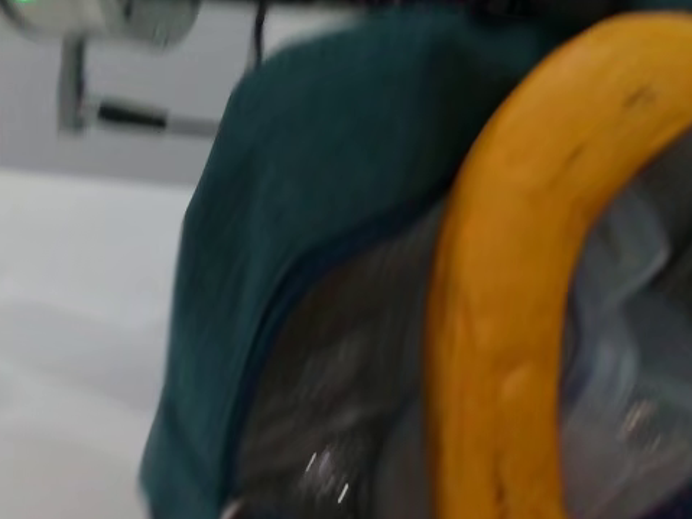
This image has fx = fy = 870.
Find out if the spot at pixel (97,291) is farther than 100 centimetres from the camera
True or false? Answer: False
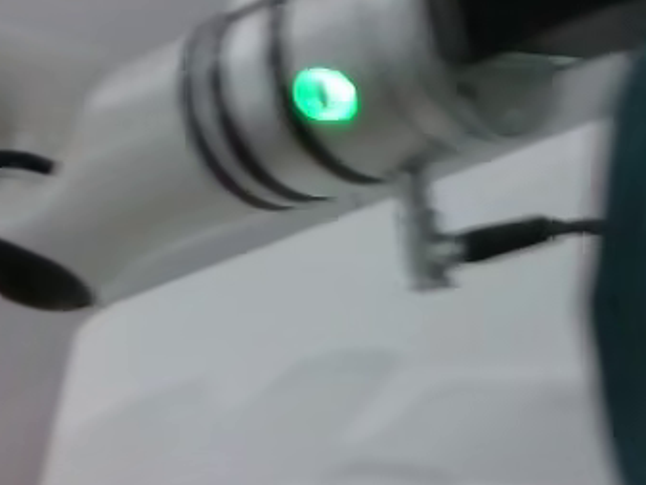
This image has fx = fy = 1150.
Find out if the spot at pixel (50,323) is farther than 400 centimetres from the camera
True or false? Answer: False
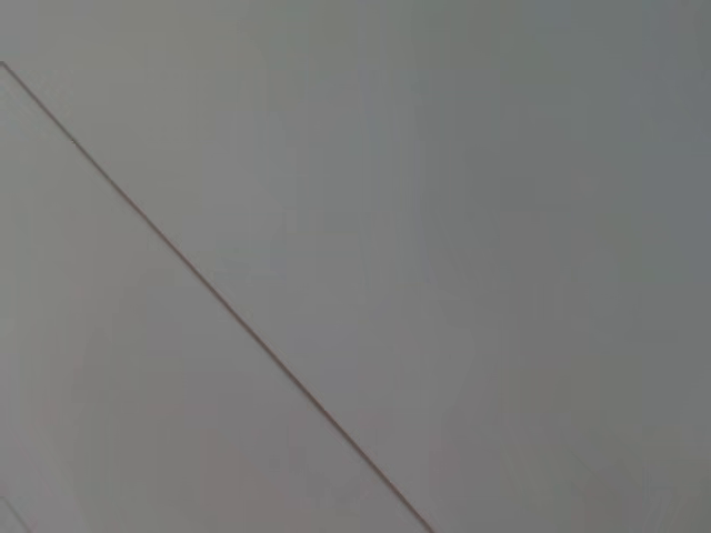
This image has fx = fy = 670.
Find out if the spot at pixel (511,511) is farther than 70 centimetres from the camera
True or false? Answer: False
